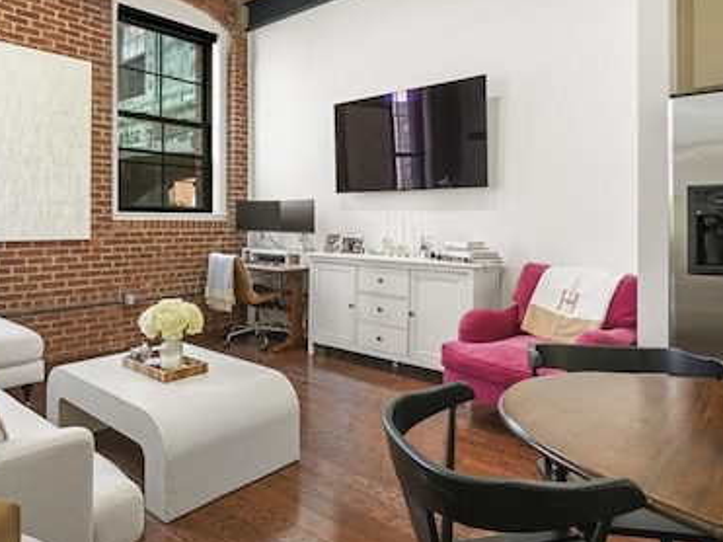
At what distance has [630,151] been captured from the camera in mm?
3634

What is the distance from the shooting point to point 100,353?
4.50 m

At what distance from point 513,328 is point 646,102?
1499 millimetres

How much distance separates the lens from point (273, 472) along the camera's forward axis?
2.63 m

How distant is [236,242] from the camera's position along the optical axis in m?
5.66

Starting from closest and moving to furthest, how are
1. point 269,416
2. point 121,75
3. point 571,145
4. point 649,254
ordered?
point 269,416 → point 649,254 → point 571,145 → point 121,75

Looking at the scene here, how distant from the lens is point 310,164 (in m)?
5.30

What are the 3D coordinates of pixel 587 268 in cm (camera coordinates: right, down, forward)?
(141, -4, 382)

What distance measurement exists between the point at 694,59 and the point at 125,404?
3.26 metres

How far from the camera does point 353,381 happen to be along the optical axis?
4.12 meters

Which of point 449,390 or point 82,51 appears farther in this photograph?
point 82,51

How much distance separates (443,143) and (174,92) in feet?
8.88

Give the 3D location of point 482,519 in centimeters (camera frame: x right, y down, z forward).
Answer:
(20, 42, 104)

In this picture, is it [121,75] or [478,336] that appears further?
[121,75]

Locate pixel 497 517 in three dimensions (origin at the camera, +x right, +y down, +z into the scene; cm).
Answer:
(22, 41, 102)

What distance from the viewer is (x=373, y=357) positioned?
184 inches

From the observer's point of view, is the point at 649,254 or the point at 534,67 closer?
the point at 649,254

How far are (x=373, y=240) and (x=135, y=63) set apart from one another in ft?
8.94

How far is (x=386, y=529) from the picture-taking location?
7.35 ft

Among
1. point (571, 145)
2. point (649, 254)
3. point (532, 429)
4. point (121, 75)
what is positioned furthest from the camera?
point (121, 75)

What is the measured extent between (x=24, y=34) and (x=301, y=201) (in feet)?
8.62

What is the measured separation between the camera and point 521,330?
3761 mm

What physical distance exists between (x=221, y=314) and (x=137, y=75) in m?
2.43
